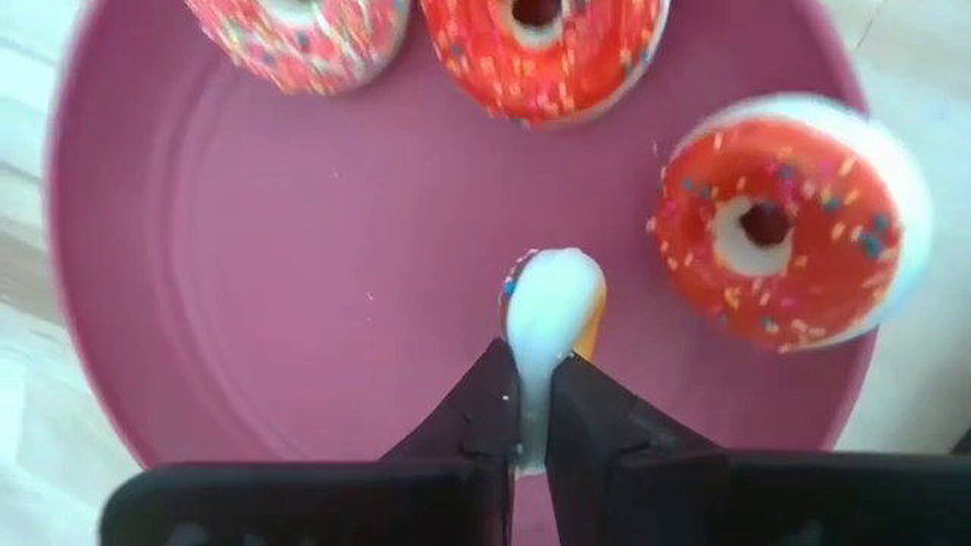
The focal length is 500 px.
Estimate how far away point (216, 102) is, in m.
0.13
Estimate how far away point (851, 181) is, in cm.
8.1
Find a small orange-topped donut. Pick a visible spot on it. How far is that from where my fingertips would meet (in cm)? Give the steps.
Where the fingertips would meet: at (530, 362), depth ≈ 10.9 cm
Small orange-topped donut: at (548, 59), depth ≈ 9.8 cm
Forward = object depth - fingertip depth = 9.8 - 10.9 = -1.1 cm
Right of the fingertips ≈ 0.3 cm
Down from the fingertips ≈ -6.2 cm
Total distance = √(forward² + right² + down²) = √((-1.1)² + 0.3² + (-6.2)²) = 6.3 cm
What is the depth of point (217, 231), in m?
0.14
